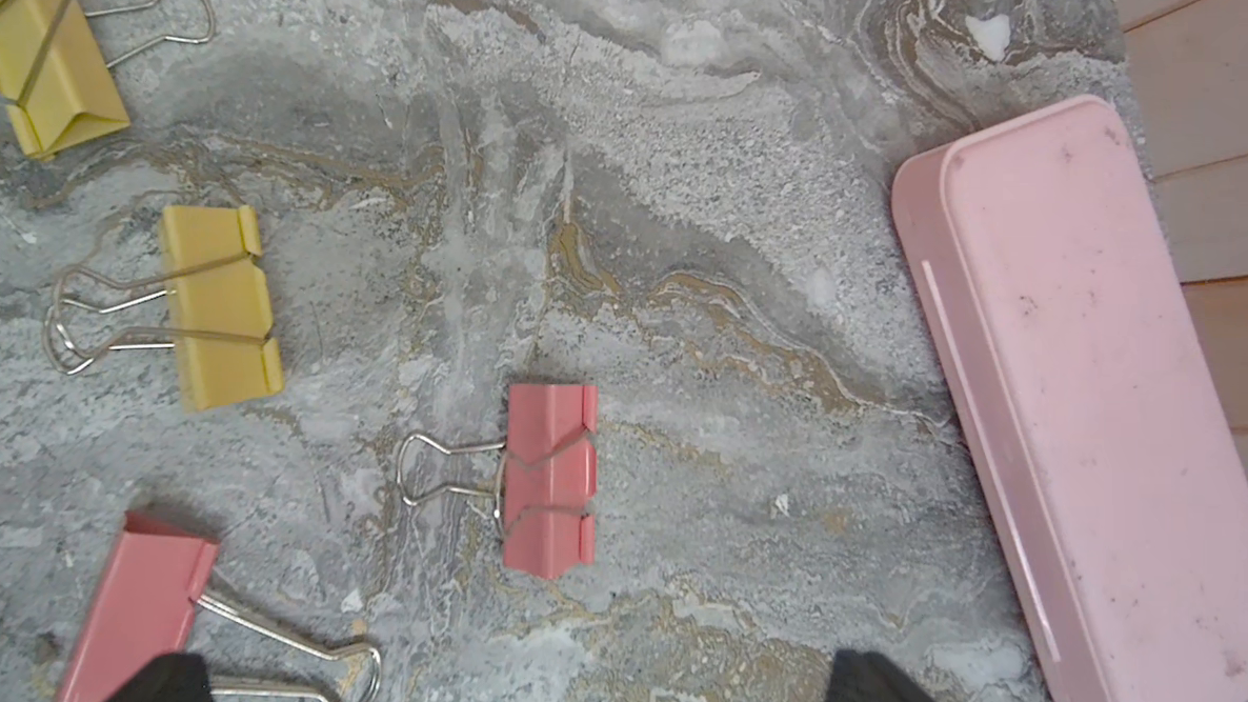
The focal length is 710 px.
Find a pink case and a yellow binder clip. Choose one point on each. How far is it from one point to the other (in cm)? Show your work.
Pink case: at (1150, 592), depth: about 23.9 cm
Yellow binder clip: at (218, 337), depth: about 18.8 cm
Offset across the image: about 30.6 cm
Depth offset = 23.9 - 18.8 = 5.1 cm
Straight-line distance = sqrt(offset across the image^2 + depth offset^2) = sqrt(30.6^2 + 5.1^2) = 31.0 cm
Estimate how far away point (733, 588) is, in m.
0.23
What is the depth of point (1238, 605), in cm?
24.8
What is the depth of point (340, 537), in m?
0.21
